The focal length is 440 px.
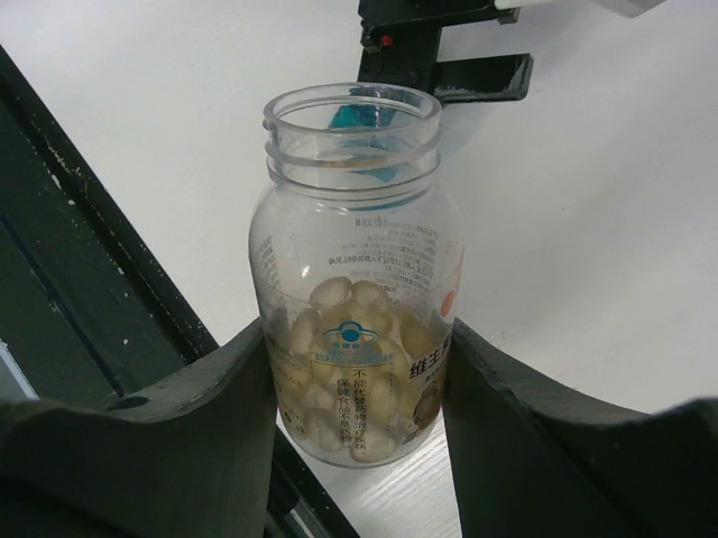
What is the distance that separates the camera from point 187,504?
0.072 m

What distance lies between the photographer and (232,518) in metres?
0.089

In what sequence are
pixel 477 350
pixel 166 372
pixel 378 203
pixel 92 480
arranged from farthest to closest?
pixel 166 372, pixel 477 350, pixel 378 203, pixel 92 480

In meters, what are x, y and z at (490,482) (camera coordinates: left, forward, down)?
(-0.025, 0.087, 0.042)

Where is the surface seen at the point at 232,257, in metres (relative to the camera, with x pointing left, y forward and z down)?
(0.105, 0.351, -0.012)

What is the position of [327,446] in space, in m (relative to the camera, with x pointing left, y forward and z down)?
(0.010, 0.115, 0.046)

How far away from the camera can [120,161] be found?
0.372 meters

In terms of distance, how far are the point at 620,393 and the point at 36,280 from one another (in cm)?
46.7

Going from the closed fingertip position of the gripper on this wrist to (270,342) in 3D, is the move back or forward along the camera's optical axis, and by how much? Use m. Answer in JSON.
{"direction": "back", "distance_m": 0.039}

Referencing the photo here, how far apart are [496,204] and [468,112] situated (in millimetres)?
74

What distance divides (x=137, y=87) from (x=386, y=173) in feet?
1.247

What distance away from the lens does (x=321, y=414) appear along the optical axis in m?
0.108

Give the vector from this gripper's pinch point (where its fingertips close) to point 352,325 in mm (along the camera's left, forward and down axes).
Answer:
(1, -59, -6)

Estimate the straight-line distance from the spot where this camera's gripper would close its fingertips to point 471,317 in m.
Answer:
0.189

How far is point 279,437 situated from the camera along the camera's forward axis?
1.106ft

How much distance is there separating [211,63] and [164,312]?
21.2cm

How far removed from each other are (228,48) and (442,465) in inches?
14.65

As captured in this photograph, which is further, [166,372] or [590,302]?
[166,372]

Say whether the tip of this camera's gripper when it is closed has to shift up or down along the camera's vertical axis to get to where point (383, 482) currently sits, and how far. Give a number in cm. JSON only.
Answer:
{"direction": "down", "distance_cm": 13.8}

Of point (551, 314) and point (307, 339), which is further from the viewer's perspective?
point (551, 314)

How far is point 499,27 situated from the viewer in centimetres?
33.4

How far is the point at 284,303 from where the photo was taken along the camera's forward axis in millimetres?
95

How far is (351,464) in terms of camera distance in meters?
0.118

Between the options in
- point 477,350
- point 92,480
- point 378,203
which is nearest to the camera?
point 92,480

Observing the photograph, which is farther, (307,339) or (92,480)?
(307,339)

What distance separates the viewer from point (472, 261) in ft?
1.062

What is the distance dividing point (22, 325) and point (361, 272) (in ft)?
1.324
